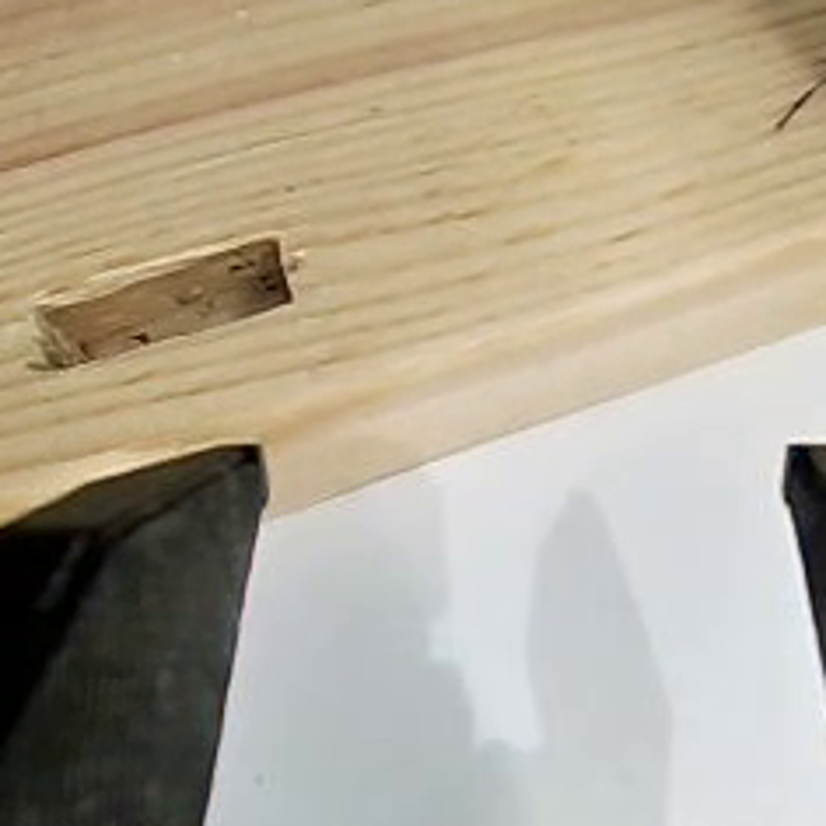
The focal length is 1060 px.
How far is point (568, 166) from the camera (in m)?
0.168
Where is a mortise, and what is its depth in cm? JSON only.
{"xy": [211, 292], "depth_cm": 16.0}
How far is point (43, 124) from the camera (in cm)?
17.0
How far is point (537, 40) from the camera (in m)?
0.182
